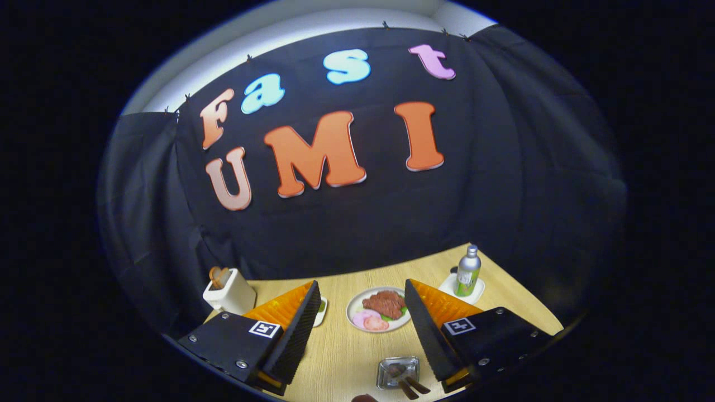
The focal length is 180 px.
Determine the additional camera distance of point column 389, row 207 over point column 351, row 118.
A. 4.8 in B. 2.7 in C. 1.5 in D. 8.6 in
A.
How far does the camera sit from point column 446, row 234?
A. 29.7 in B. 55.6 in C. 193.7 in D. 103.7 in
A.
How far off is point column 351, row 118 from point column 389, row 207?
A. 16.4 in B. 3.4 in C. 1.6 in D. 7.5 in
A.
